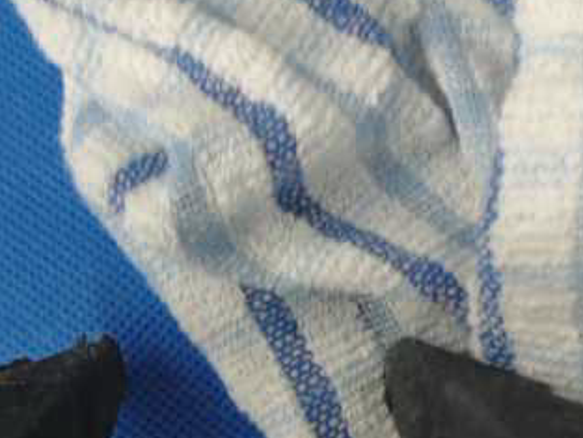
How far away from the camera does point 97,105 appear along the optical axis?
169mm

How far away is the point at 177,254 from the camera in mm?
164

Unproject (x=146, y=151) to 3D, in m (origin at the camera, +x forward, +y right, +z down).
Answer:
(0.165, -0.020, -0.009)

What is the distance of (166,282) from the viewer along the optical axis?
0.17m

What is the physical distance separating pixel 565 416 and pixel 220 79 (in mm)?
72

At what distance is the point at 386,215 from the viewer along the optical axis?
6.50 inches

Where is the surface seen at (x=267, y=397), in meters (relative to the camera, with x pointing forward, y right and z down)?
(0.169, -0.003, 0.025)

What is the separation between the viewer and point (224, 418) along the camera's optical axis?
0.543 ft

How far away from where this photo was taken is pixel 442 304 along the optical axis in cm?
16.5

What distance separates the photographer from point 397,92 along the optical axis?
163 mm

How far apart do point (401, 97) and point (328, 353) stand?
0.118 ft

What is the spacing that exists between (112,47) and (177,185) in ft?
0.07

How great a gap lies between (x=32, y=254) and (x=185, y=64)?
3.5cm

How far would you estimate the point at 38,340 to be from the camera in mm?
171

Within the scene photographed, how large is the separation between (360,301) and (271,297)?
1.2 centimetres

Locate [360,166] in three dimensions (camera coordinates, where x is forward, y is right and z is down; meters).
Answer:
(0.163, 0.009, -0.007)

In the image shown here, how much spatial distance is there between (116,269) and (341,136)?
3.7cm

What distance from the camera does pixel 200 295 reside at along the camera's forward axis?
0.17 meters
